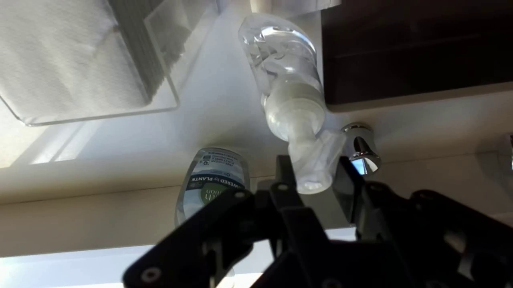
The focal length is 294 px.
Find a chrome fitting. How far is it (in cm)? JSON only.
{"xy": [362, 149], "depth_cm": 35.3}
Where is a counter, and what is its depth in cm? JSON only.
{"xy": [208, 96], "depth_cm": 36.1}
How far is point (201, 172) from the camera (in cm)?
37.3
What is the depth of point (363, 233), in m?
0.128
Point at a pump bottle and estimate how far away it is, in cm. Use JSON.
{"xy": [280, 60], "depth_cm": 24.0}
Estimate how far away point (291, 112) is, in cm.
19.2
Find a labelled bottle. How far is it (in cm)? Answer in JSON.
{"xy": [214, 182], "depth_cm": 36.1}
